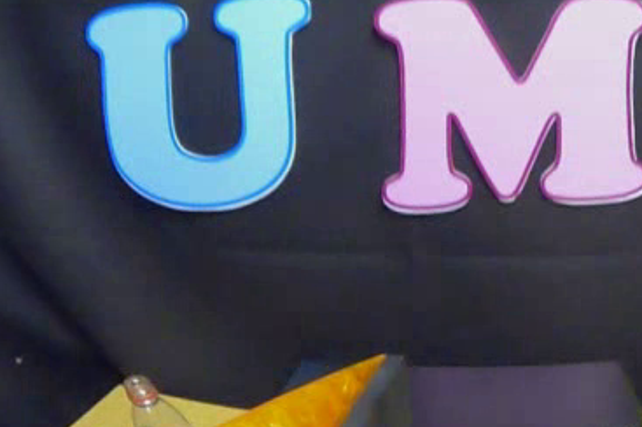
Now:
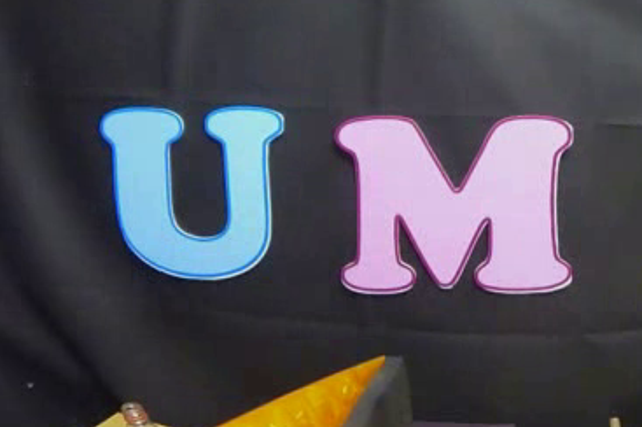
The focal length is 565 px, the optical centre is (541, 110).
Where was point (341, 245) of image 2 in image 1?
[382, 155]
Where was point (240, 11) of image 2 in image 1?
out of view
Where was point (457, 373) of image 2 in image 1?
[522, 303]
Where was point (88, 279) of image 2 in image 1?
[77, 225]
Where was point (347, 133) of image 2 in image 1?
[388, 17]
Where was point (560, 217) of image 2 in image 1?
[636, 111]
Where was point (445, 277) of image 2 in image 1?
[506, 187]
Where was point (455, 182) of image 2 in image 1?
[518, 71]
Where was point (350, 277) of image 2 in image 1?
[393, 194]
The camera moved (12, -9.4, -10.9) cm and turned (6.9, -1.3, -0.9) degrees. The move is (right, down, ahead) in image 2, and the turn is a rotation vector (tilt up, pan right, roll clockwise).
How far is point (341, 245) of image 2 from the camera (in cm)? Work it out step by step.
In image 1: (382, 155)
Lens distortion: too large to triangulate
Depth ≈ 83.0 cm
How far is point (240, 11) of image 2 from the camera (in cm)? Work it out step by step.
In image 1: out of view, so can't triangulate
Depth ≈ 83.3 cm
